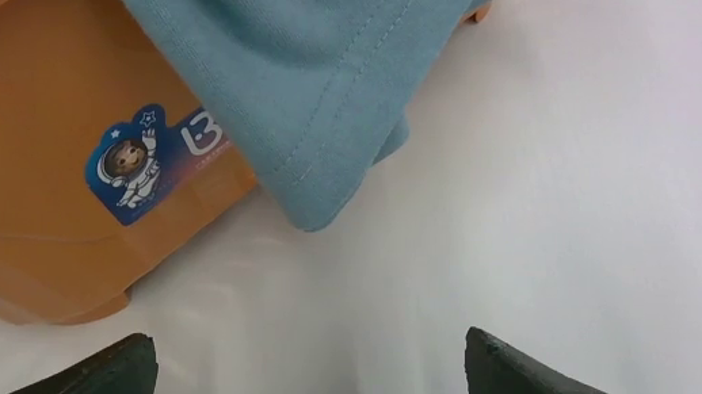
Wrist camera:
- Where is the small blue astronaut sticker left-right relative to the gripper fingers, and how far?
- 5.5 cm left
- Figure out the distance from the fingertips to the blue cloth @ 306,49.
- ~7.8 cm
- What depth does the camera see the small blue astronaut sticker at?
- ~17.5 cm
